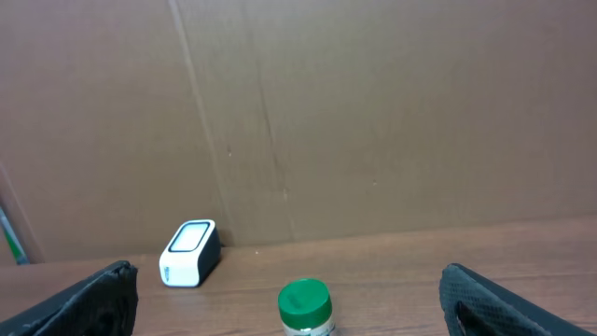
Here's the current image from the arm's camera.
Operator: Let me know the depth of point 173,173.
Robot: approx. 27.5 inches
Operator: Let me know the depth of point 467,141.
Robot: approx. 21.9 inches
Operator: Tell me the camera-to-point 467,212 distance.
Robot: approx. 23.4 inches
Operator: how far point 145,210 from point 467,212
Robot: approx. 28.9 inches
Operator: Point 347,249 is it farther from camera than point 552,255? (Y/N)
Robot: Y
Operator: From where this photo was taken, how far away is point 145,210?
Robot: approx. 29.6 inches
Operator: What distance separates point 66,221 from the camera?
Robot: approx. 32.8 inches
